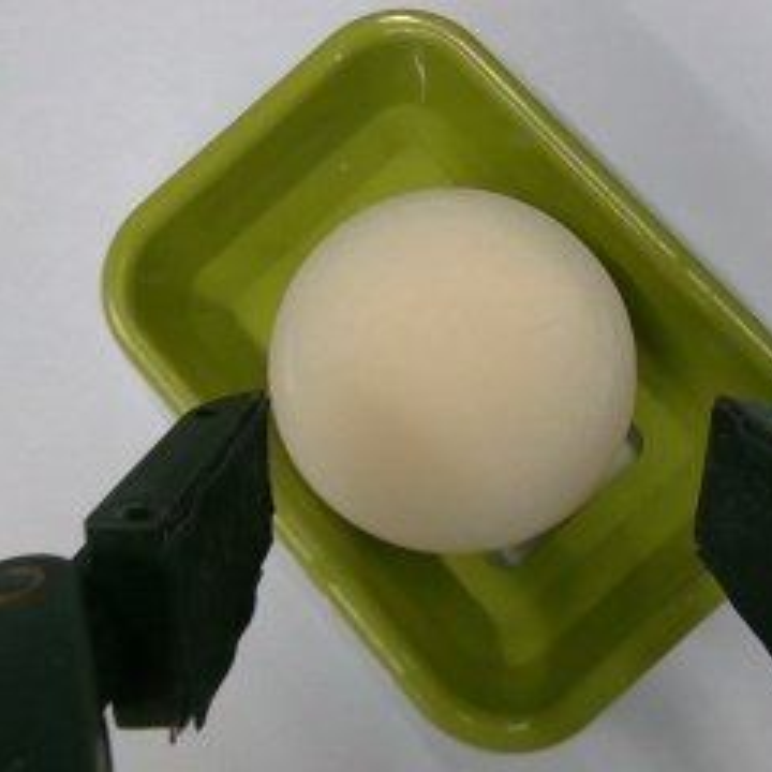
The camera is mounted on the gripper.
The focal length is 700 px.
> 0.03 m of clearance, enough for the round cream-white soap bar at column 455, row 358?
No.
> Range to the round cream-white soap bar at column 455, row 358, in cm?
That's 11.7 cm.
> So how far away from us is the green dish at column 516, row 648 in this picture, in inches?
Roughly 5.6 in.
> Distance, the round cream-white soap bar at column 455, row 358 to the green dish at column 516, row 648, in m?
Roughly 0.065 m.
